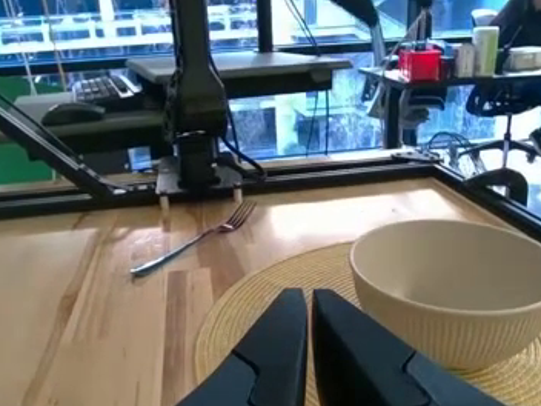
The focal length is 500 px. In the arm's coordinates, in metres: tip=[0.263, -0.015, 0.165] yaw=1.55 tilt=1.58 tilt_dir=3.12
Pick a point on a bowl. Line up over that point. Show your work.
Bowl: pixel (460, 282)
Where the gripper would land: below the picture
Gap right in the picture ~ 0.144 m
Gap up in the picture ~ 0.282 m
Picture right, in the arm's axes = (cos(yaw), sin(yaw)) = (cos(1.55), sin(1.55)) = (0.021, 1.000)
Picture up, in the arm's axes = (-sin(yaw), cos(yaw)) = (-1.000, 0.021)
Move = gap right * picture right + gap up * picture up = 0.144 * (0.021, 1.000) + 0.282 * (-1.000, 0.021) = (-0.279, 0.150) m
Goal = tip + move = (0.263, -0.015) + (-0.279, 0.150) = (-0.016, 0.135) m
Distance to move = sqrt((-0.279)**2 + 0.150**2) = 0.317 m
Lined up already (within 0.02 m)? 0.317 >= 0.02, so no
